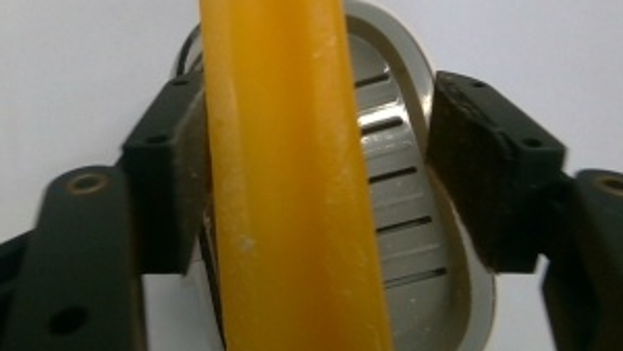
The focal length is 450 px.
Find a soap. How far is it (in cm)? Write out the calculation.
Pixel: (300, 262)
Opposite edges: (212, 166), (360, 145)
Apparent span = √((360 - 212)² + (166 - 145)²) = 149 px
Real span ≈ 3.0 cm
Distance = focal length × real span / apparent span = 450 × 3.0 / 149 = 9.1 cm
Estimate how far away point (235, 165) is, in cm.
8.9
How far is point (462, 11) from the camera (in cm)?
21.3
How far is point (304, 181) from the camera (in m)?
0.09
